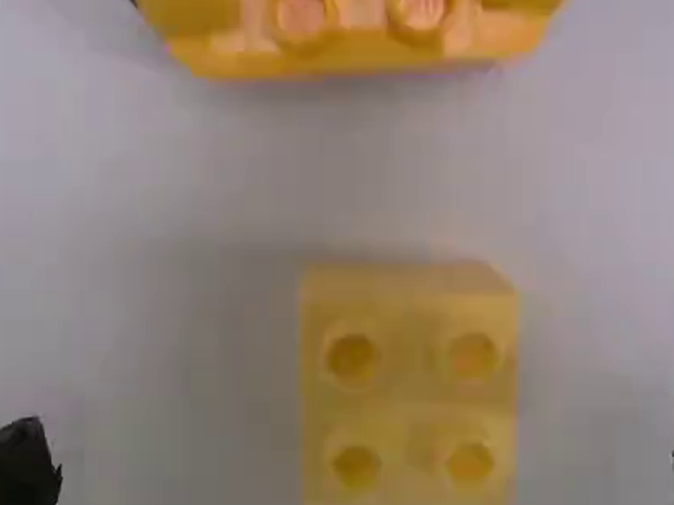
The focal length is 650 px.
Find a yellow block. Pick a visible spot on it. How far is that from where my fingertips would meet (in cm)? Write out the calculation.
Where the fingertips would meet: at (367, 452), depth ≈ 9.5 cm
Yellow block: at (409, 401), depth ≈ 9.3 cm
Forward = object depth - fingertip depth = 9.3 - 9.5 = -0.2 cm
Right of the fingertips ≈ 0.6 cm
Down from the fingertips ≈ -0.8 cm
Distance = √(forward² + right² + down²) = √((-0.2)² + 0.6² + (-0.8)²) = 1.0 cm
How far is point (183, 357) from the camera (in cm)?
11.2
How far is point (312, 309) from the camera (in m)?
0.091
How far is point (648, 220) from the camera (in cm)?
11.3
